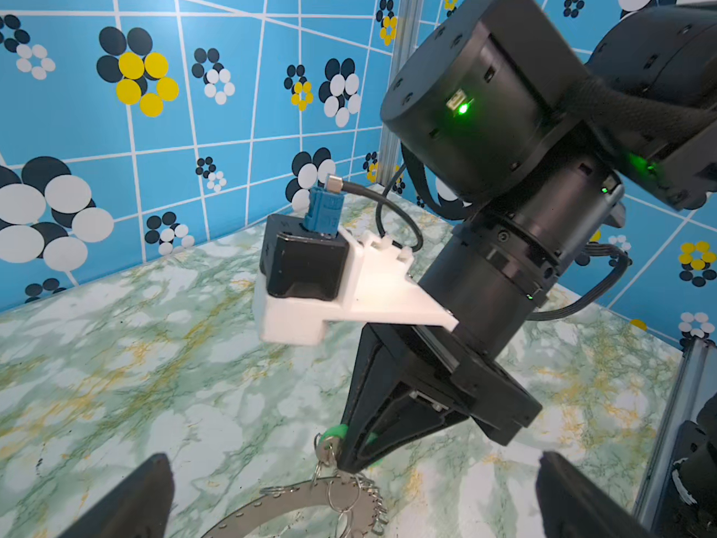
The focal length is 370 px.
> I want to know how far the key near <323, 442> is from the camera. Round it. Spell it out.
Twenty-two centimetres.
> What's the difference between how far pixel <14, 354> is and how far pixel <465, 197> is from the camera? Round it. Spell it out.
Twenty-eight centimetres.
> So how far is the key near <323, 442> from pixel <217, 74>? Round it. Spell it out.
Fifty-seven centimetres.
